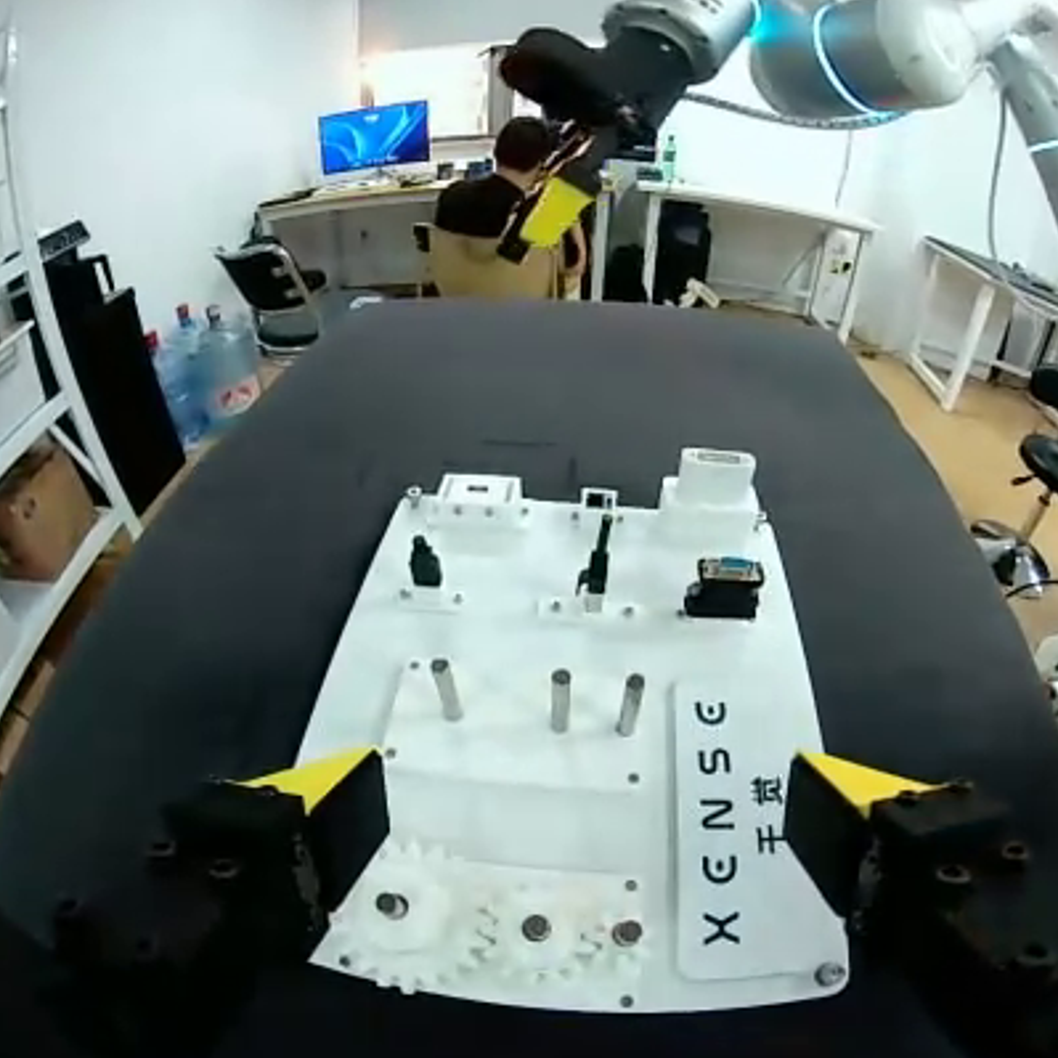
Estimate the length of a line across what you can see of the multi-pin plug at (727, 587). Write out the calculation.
Physical size ≈ 3.7 cm
Edges: (691, 585), (760, 589)
Size in the image = √((760 − 691)² + (589 − 585)²) = 69 px
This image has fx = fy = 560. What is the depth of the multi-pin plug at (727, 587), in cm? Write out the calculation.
Distance = focal length × physical size / size in the image = 560 × 3.7 / 69 = 30.0 cm
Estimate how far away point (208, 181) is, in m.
1.603
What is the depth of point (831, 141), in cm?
205.8
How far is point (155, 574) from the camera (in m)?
0.317
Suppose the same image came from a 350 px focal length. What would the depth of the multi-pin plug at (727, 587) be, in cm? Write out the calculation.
Distance = focal length × physical size / size in the image = 350 × 3.7 / 69 = 18.8 cm
